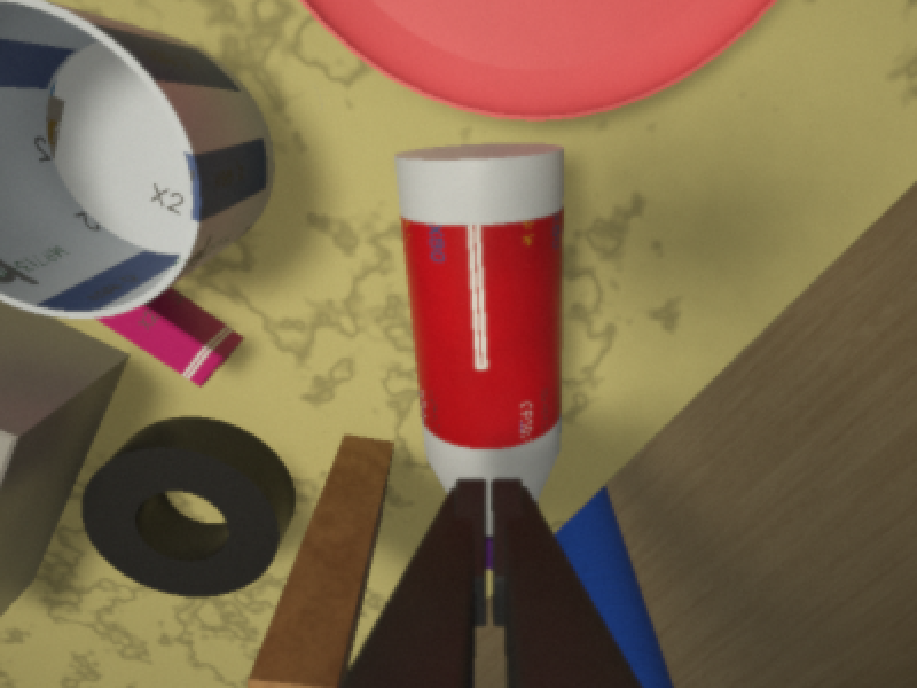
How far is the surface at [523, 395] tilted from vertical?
66 deg.
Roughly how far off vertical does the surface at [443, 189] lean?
66 deg.
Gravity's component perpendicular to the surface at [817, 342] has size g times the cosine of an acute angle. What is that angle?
0 deg.
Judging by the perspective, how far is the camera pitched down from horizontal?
65 deg.
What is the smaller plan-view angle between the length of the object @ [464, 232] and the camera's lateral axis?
86 deg.
